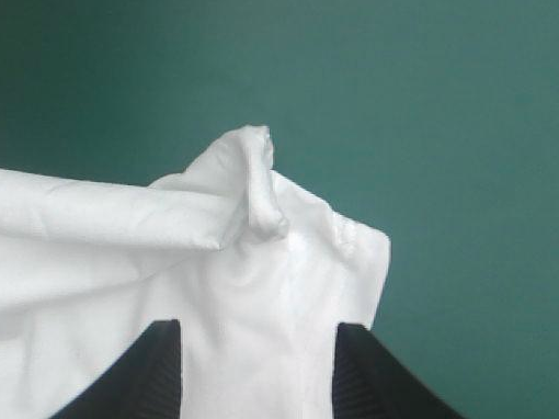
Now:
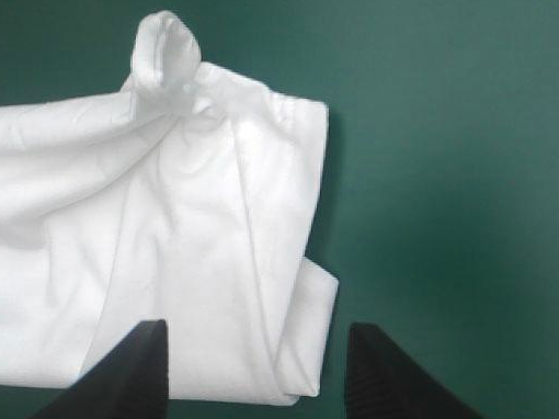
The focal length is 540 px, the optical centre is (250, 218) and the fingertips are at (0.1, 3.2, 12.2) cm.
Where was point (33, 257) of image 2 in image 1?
[1, 349]
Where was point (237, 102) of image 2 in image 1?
[299, 218]
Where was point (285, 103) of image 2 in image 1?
[346, 226]
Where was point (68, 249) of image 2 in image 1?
[56, 345]
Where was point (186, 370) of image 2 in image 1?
out of view
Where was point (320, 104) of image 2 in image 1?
[383, 235]
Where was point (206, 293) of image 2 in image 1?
[244, 418]
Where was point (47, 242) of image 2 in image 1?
[25, 334]
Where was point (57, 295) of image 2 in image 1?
[32, 397]
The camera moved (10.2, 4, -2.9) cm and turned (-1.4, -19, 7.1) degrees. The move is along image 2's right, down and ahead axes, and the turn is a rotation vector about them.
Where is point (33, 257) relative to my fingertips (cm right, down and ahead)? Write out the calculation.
In image 1: (1, 349)
Lens distortion: small
With the camera's turn undone = (1, 349) rotated by (1.4, 19, -7.1) degrees = (211, 341)
Disparity in x = 211 − 33 = 178 px
Pixels from centre = 211 − 250 = -39 px
Depth = (focal length × move right − pixels from centre × move ahead) / disparity = (540 × 10.2 − (-39) × (-2.9)) / 178 = (5508 − 113.1) / 178 = 5394.9 / 178 = 30.3 cm
Right of the camera = (x − centre x) × depth / focal length = (33 − 250) × 30.3 / 540 = -12.2 cm
Down from the camera = (y − centre y) × depth / focal length = (257 − 218) × 30.3 / 540 = 2.2 cm
Offset = (right, down, depth) − fingertips = (-12.2, 2.2, 30.3) − (0.1, 3.2, 12.2) = (-12.3, -1.0, 18.1) cm
Would closing now pinch that exact spot? no
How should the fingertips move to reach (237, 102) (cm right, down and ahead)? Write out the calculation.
In image 1: (299, 218)
Lens distortion: small
With the camera's turn undone = (299, 218) rotated by (1.4, 19, -7.1) degrees = (491, 186)
Disparity in x = 491 − 237 = 254 px
Pixels from centre = 491 − 250 = 241 px
Depth = (focal length × move right − pixels from centre × move ahead) / disparity = (540 × 10.2 − 241 × (-2.9)) / 254 = (5508 − (-698.9)) / 254 = 6206.9 / 254 = 24.4 cm
Right of the camera = (x − centre x) × depth / focal length = (237 − 250) × 24.4 / 540 = -0.6 cm
Down from the camera = (y − centre y) × depth / focal length = (102 − 218) × 24.4 / 540 = -5.2 cm
Offset = (right, down, depth) − fingertips = (-0.6, -5.2, 24.4) − (0.1, 3.2, 12.2) = (-0.7, -8.4, 12.2) cm
Would closing now pinch that exact spot? no
